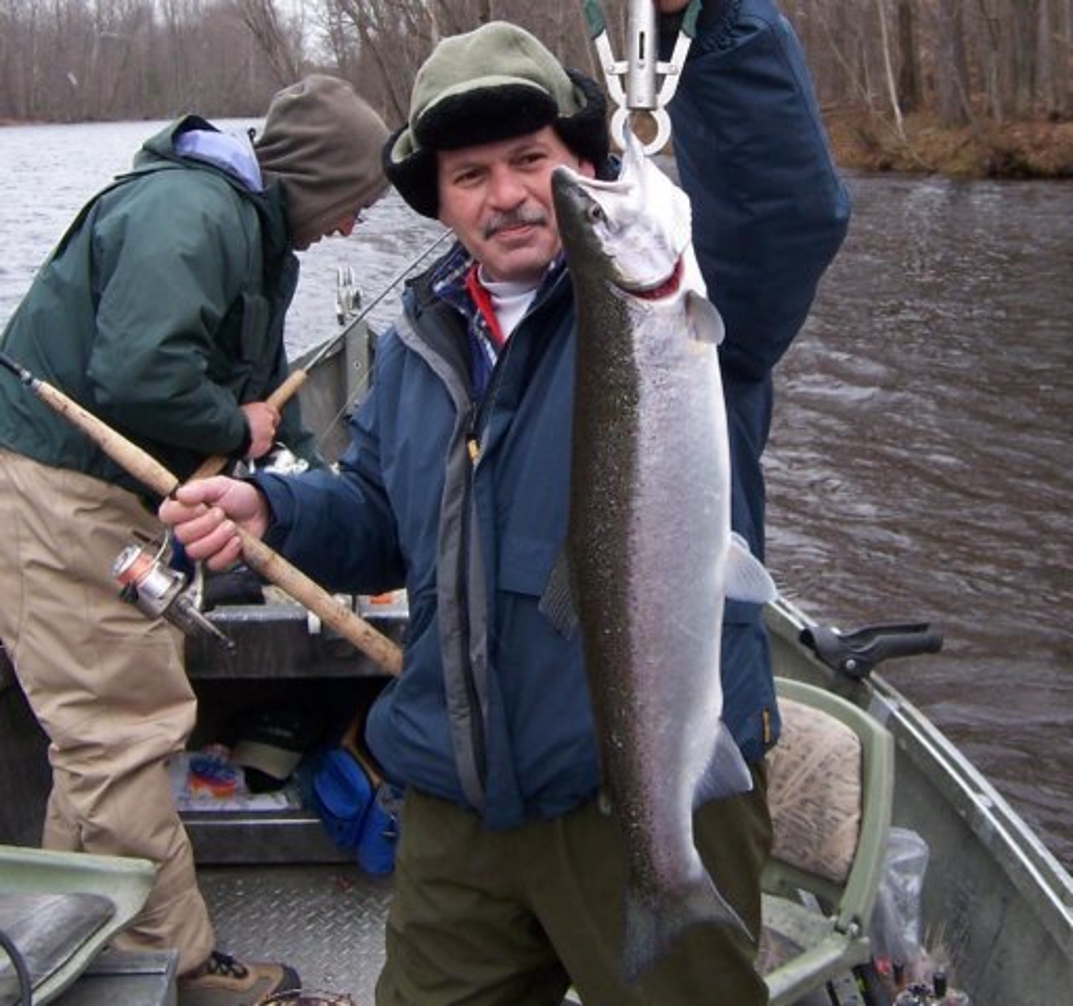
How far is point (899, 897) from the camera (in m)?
3.574
